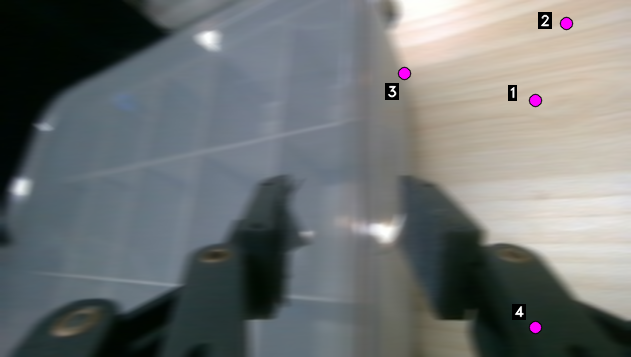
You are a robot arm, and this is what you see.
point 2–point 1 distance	4 centimeters.
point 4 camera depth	5 centimeters.
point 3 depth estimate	19 centimeters.
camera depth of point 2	16 centimeters.
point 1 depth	16 centimeters.
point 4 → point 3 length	16 centimeters.
